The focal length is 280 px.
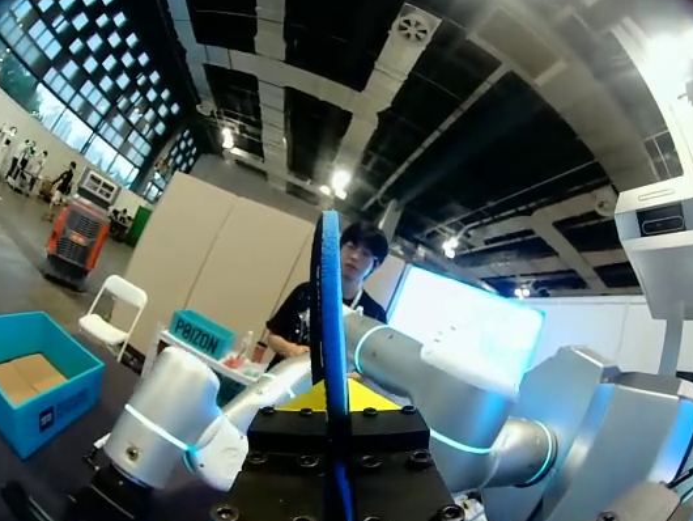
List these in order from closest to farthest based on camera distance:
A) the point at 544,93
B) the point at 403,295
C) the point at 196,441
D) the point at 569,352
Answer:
the point at 196,441
the point at 569,352
the point at 403,295
the point at 544,93

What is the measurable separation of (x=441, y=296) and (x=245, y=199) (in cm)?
179.5

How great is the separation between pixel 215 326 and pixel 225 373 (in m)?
0.379

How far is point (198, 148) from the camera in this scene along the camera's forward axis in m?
7.012

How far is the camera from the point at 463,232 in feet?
21.467

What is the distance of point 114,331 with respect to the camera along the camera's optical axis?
1.508m

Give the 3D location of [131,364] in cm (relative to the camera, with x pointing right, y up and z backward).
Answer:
(-178.6, -83.8, -165.8)

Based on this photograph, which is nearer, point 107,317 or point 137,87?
point 107,317

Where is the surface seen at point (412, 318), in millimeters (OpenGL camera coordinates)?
(463, -403, -1865)

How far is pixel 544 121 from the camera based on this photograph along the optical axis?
305.0 cm

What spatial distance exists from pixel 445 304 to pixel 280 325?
119.2cm

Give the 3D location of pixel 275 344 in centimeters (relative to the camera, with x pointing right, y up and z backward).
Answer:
(-28.0, -33.0, -102.6)

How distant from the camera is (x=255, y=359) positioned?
1.788m

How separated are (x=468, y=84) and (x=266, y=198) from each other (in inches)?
224.52

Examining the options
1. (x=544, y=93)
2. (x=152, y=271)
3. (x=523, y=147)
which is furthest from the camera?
(x=523, y=147)

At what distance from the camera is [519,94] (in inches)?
117.85

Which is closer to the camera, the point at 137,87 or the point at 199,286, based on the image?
the point at 199,286

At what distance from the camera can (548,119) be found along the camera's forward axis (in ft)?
9.758

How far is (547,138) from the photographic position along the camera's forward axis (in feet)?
10.795

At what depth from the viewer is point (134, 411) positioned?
0.718 ft

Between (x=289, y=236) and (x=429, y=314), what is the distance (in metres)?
1.258

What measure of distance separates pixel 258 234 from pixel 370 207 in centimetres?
513.7
